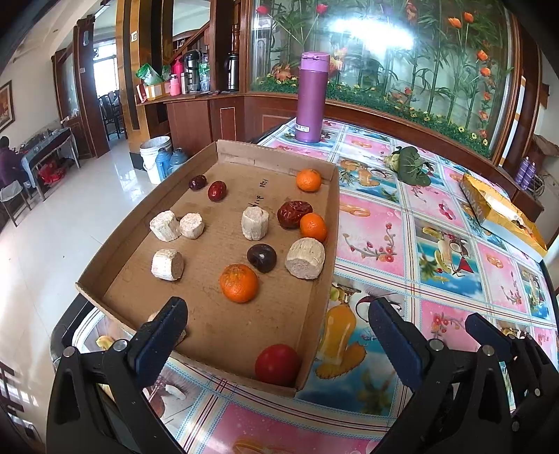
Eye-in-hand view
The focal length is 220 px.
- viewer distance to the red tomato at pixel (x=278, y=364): 121 mm
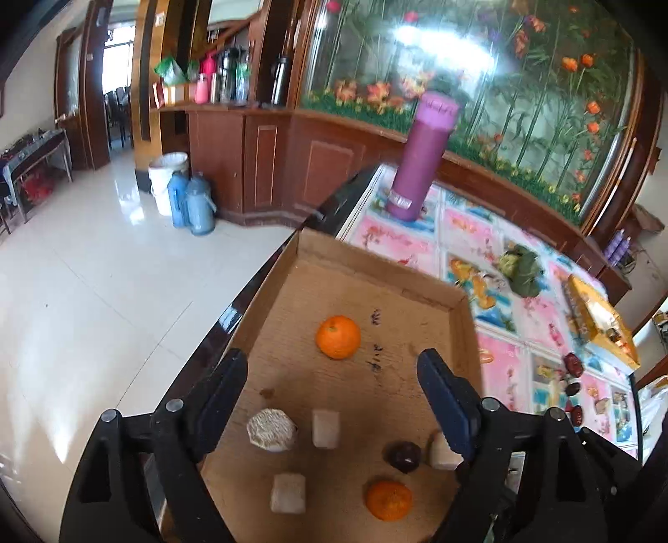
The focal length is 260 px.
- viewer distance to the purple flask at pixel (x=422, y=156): 341 mm
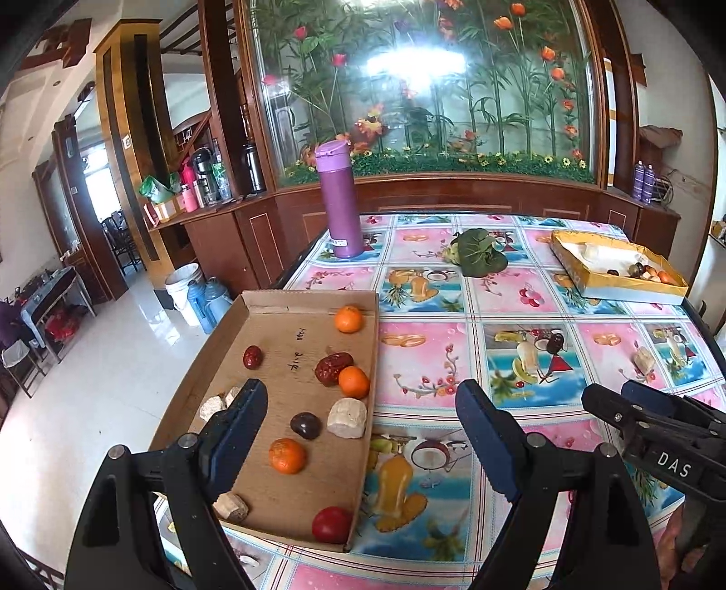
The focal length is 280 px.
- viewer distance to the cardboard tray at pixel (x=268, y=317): 391 mm
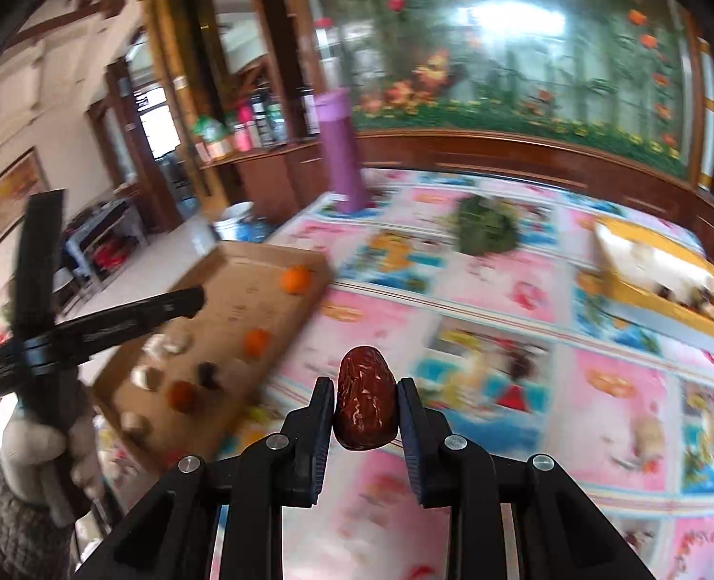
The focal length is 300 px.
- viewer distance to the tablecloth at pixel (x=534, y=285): 295 mm
